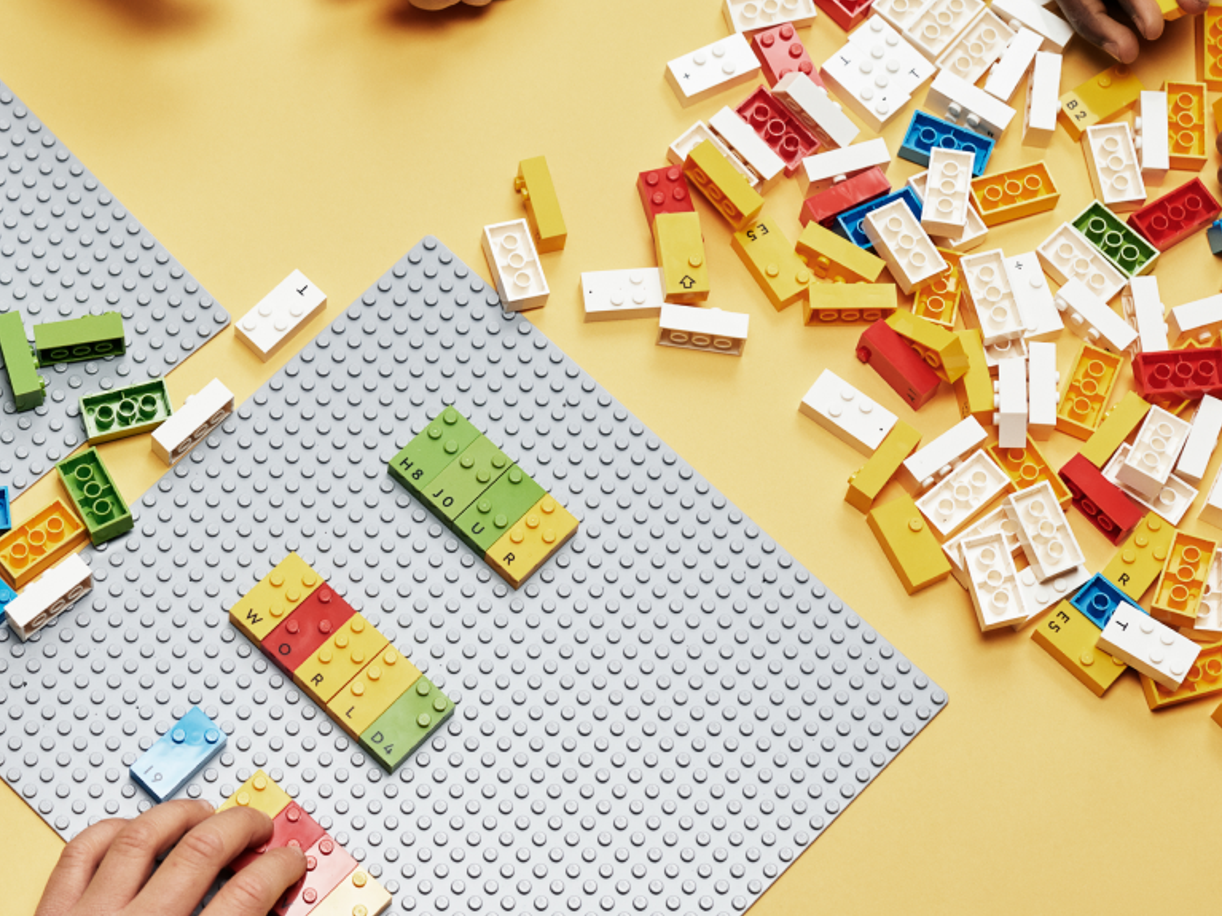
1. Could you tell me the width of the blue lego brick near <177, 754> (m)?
Approx. 0.016 m.
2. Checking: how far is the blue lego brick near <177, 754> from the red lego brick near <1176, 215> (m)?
Approx. 0.413 m.
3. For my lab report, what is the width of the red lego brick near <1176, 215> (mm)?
Approx. 18 mm.
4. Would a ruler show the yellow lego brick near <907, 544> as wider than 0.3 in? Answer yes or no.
Yes.
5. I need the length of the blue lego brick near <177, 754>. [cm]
Approx. 3.2 cm.
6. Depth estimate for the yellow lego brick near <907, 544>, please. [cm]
Approx. 80.0 cm.
